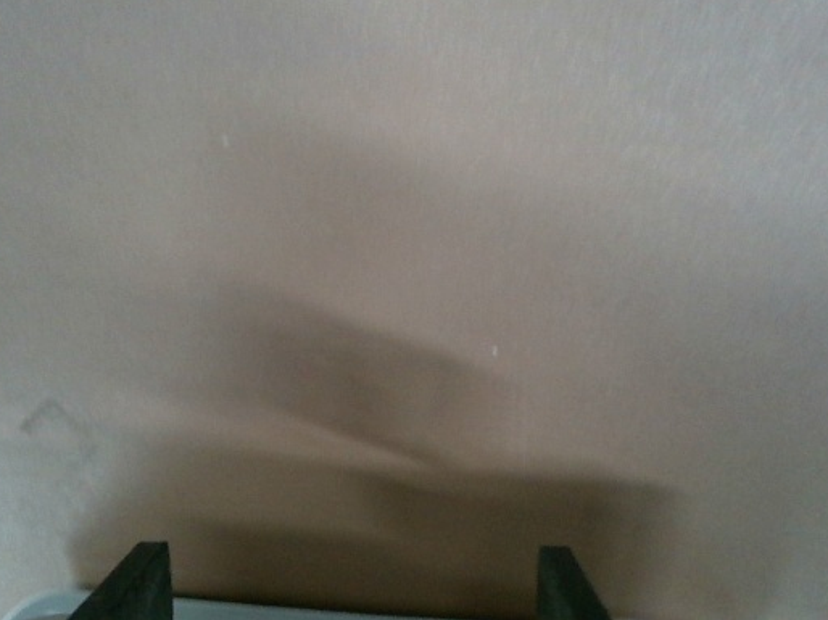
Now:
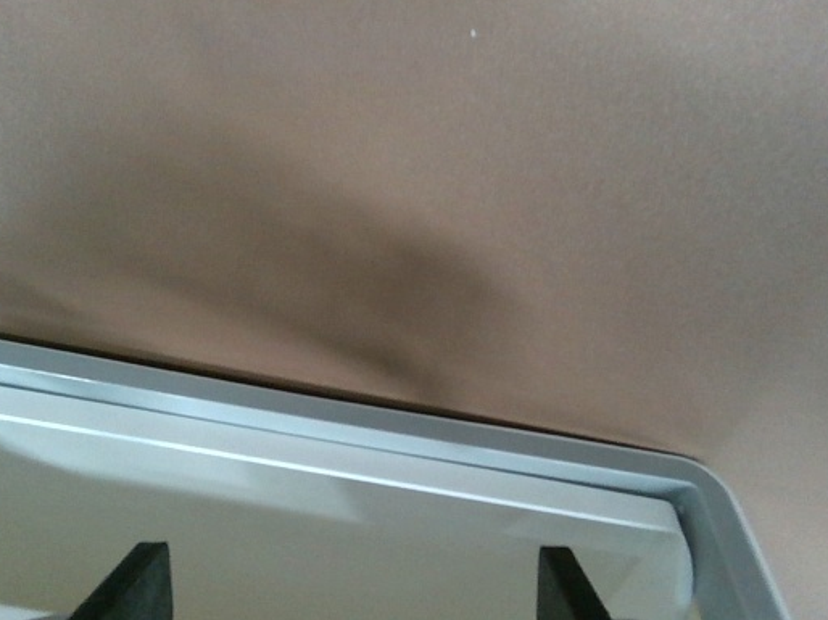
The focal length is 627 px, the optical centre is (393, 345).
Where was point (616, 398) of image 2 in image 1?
[654, 591]
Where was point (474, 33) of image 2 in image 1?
[493, 350]
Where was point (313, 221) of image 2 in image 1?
[386, 482]
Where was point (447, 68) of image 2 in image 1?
[477, 373]
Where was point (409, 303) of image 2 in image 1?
[468, 534]
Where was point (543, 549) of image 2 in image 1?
on the gripper
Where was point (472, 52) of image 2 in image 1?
[494, 362]
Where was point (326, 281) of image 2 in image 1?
[399, 524]
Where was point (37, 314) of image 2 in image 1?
hidden
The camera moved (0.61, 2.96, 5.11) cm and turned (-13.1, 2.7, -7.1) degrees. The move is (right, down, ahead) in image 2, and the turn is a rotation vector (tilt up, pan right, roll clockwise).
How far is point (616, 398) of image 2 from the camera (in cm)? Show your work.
Match in image 1: (654, 591)
Lens distortion: small
With the camera's turn undone = (654, 591) rotated by (13.1, -2.7, 7.1) degrees = (584, 460)
Parallax in y = 460 - 398 = 62 px
Pixels from centre = 460 - 345 = 115 px
Depth = (focal length * move down - pixels from centre * move ahead) / parallax = (627 * 2.96 - 115 * 5.11) / 62 = (1855.92 - 587.65) / 62 = 1268.27 / 62 = 20.5 cm
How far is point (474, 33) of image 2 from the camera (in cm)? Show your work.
Match in image 1: (493, 350)
Lens distortion: small
With the camera's turn undone = (493, 350) rotated by (13.1, -2.7, 7.1) degrees = (472, 216)
Parallax in y = 216 - 33 = 183 px
Pixels from centre = 216 - 345 = -129 px
Depth = (focal length * move down - pixels from centre * move ahead) / parallax = (627 * 2.96 - (-129) * 5.11) / 183 = (1855.92 - (-659.19)) / 183 = 2515.11 / 183 = 13.7 cm
